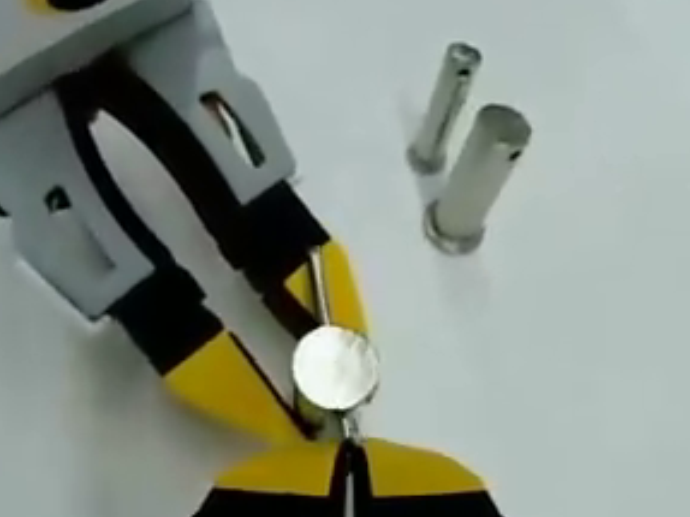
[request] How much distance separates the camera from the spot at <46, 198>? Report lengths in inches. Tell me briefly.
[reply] The spot at <46, 198> is at a depth of 4.4 inches.
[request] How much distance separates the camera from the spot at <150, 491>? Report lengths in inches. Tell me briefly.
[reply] The spot at <150, 491> is at a depth of 5.8 inches.
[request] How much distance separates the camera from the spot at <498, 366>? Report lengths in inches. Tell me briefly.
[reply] The spot at <498, 366> is at a depth of 7.2 inches.
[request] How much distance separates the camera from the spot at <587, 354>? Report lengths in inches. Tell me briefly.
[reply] The spot at <587, 354> is at a depth of 7.5 inches.
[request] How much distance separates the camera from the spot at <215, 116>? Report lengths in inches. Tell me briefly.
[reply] The spot at <215, 116> is at a depth of 5.5 inches.
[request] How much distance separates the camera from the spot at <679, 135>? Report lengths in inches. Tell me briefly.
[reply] The spot at <679, 135> is at a depth of 10.6 inches.
